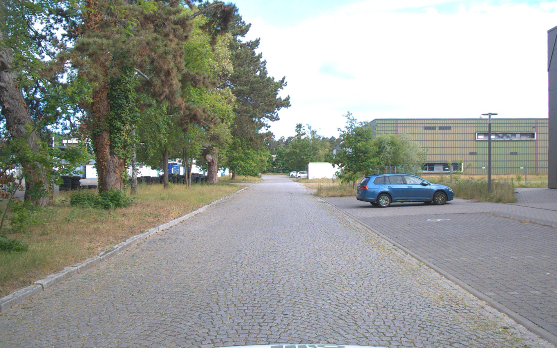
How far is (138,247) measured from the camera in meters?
10.4

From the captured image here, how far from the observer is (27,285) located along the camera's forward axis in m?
6.47

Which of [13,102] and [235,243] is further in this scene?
[13,102]

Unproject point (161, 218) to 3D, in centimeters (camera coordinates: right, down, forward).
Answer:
(-379, 141, 1457)

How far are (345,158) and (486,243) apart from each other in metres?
21.7

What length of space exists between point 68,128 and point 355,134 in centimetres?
1866

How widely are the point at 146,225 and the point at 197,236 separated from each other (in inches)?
79.1

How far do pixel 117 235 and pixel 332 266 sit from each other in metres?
5.53

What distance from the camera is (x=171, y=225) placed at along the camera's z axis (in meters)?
14.2

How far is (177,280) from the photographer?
686cm

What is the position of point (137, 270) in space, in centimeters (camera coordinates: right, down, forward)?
(-238, 154, 764)

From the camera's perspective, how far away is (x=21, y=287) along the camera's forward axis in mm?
6293

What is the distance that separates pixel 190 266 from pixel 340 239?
4.45 metres

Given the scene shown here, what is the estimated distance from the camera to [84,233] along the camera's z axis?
10719mm

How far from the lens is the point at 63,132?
22.1 metres

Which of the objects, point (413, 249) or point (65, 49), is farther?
point (65, 49)

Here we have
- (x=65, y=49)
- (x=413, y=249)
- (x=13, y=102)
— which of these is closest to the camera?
(x=413, y=249)

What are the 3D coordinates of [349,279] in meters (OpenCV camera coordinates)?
(0.98, 1.52, 6.90)

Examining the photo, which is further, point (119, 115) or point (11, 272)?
point (119, 115)

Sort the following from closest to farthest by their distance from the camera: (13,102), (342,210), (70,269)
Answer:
(70,269) → (13,102) → (342,210)

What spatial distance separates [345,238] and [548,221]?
6791 mm

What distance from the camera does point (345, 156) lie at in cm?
3289

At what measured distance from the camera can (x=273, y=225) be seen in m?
13.8
